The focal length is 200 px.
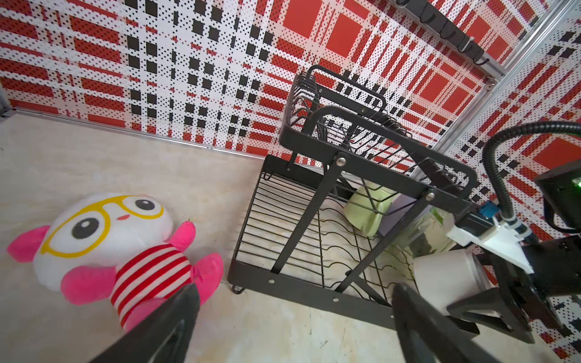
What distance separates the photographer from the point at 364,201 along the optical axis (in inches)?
18.31

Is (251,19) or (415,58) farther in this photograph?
(415,58)

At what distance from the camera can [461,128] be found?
741mm

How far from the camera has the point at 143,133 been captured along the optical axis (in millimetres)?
502

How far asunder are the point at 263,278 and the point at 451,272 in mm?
276

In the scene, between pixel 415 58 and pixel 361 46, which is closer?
pixel 361 46

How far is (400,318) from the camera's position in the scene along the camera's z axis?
0.291ft

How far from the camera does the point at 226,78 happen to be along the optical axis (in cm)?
48.7

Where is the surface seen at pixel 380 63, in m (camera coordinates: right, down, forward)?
(0.237, -0.297, 0.557)

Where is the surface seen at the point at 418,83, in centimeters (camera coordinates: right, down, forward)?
(37.8, -27.4, 62.0)

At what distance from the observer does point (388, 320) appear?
0.312 meters

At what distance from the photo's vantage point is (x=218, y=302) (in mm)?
279

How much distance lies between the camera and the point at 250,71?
490 millimetres

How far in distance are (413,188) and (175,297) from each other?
201 mm

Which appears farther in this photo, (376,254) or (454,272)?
(454,272)

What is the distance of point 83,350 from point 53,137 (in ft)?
1.224

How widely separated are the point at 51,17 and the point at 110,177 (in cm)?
27.3

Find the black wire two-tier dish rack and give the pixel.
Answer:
[282, 287]
